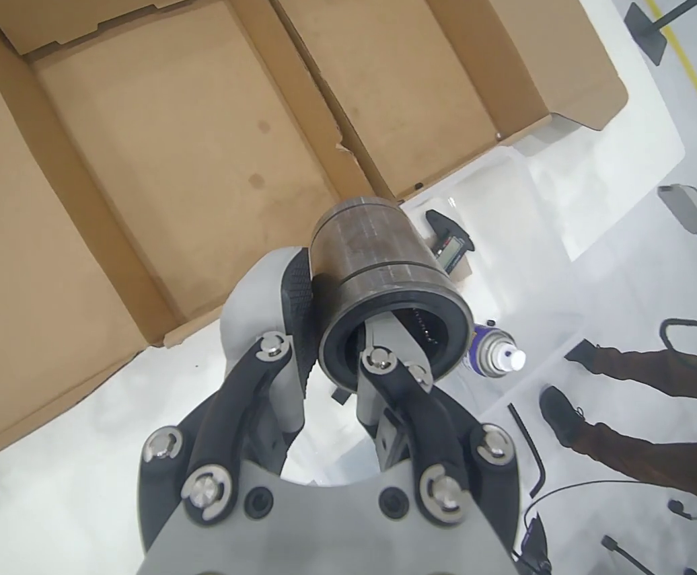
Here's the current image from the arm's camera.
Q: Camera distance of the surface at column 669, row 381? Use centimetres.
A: approximately 100.3 cm
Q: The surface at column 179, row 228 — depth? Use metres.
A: approximately 0.293 m
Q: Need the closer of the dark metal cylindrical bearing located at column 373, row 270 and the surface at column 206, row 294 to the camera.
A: the dark metal cylindrical bearing located at column 373, row 270
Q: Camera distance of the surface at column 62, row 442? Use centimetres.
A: approximately 26.5 cm
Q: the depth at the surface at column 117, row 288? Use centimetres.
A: approximately 22.4 cm
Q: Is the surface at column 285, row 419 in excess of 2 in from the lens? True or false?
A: true
